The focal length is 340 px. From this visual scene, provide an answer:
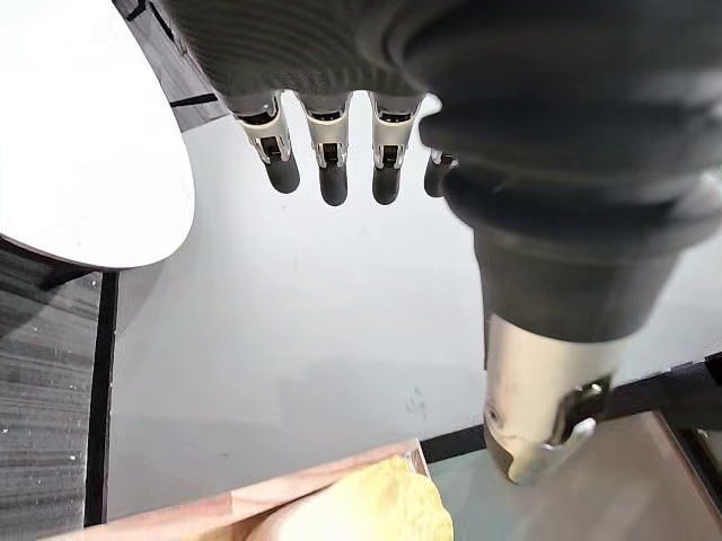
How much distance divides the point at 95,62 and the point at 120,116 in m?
0.11

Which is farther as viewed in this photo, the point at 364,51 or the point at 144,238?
the point at 144,238

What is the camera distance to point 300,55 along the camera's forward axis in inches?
2.87

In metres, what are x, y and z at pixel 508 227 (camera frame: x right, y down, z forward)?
(0.032, -0.013, 0.079)

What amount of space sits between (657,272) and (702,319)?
0.73 meters

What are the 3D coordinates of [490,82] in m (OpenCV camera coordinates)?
(0.023, -0.037, 0.064)

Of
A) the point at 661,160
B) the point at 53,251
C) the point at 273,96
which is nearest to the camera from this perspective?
the point at 661,160

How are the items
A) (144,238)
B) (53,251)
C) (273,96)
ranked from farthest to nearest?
1. (144,238)
2. (53,251)
3. (273,96)

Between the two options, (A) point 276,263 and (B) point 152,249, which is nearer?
(B) point 152,249

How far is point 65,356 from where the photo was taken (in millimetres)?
762

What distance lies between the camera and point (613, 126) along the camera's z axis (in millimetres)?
61

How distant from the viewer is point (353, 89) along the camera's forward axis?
3.37 inches

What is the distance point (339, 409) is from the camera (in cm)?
66.5

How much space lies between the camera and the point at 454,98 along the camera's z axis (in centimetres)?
7.0

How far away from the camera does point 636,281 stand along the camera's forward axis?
7.6 cm

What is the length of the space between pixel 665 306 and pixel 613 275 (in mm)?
727

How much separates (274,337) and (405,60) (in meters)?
0.75

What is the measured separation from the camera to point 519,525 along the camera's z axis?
1.731ft

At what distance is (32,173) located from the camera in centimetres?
43.4

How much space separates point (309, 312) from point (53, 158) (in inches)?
19.54

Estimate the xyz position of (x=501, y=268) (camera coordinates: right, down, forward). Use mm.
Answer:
(34, -3, 87)

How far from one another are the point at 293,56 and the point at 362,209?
2.676 feet
